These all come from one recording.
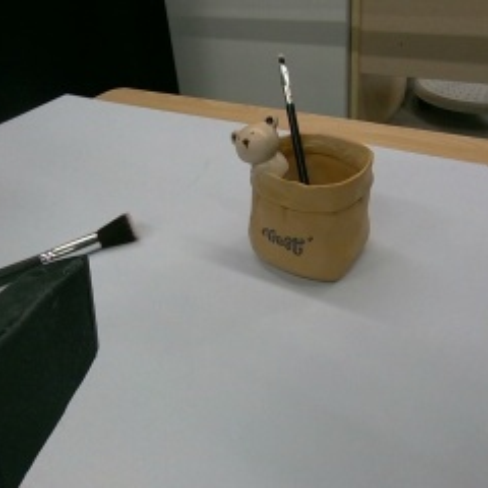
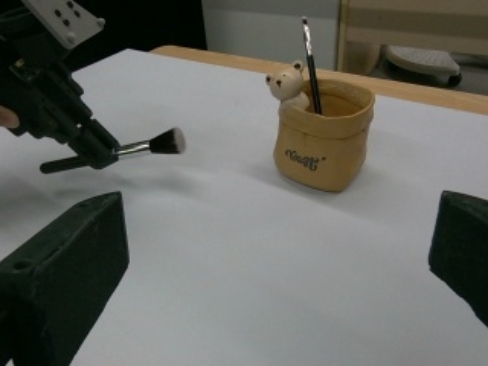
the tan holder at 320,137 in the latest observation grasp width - 7.3 cm
